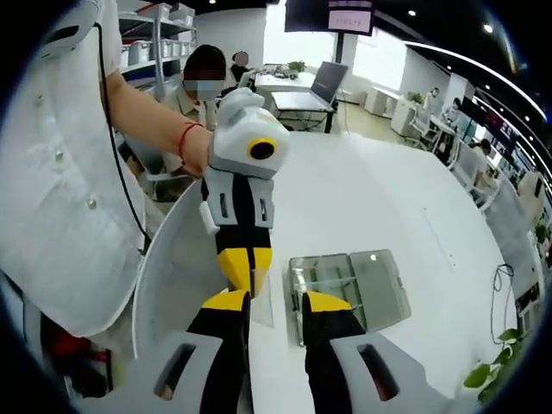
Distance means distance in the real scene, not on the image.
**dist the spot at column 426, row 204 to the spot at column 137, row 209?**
They're about 82.7 centimeters apart.

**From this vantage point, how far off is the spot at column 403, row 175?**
It's about 60.4 centimeters away.

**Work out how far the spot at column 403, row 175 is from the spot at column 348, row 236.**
My estimate is 44.8 centimeters.

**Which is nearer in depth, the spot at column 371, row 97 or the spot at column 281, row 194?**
The spot at column 281, row 194 sits closer.

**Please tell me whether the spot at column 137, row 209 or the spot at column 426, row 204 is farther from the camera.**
That would be the spot at column 426, row 204.

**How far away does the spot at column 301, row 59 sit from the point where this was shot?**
That's 321.5 centimeters.

